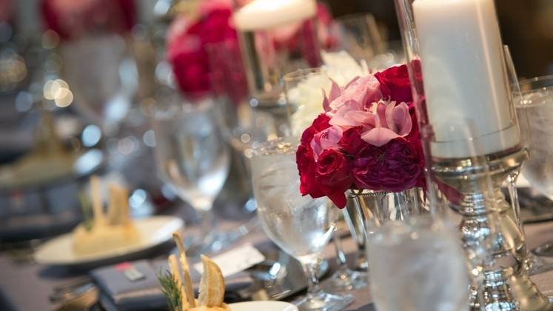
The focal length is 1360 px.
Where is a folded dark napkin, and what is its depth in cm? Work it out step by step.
Pixel: (145, 292)
Edges: (99, 295), (250, 283)
Size in the image = √((250 - 99)² + (295 - 283)²) = 151 px
Real size ≈ 16.1 cm
Distance = focal length · real size / size in the image = 1360 · 16.1 / 151 = 145.0 cm
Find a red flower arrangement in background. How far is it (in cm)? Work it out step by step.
Pixel: (221, 49)
Edges: (166, 56), (331, 31)
Size in the image = √((331 - 166)² + (56 - 31)²) = 167 px
Real size ≈ 23.3 cm
Distance = focal length · real size / size in the image = 1360 · 23.3 / 167 = 189.7 cm
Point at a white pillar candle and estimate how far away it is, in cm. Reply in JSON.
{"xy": [464, 69], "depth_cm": 116.7}
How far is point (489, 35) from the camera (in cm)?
117.3
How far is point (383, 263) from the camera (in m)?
1.04
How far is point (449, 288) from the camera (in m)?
1.03
